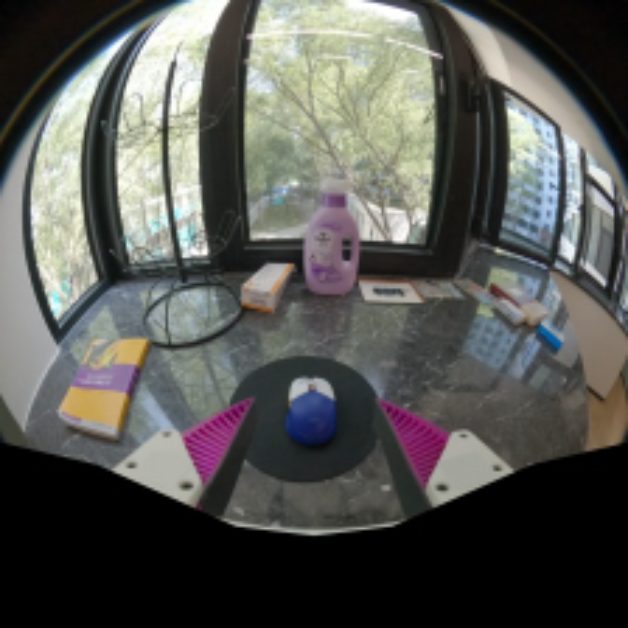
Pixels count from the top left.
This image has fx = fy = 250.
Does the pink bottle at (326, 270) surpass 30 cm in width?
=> Nope
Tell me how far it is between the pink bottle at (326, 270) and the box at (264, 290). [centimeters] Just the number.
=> 15.0
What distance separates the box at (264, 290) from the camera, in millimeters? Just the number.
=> 506
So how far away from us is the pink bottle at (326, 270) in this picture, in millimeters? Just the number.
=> 558
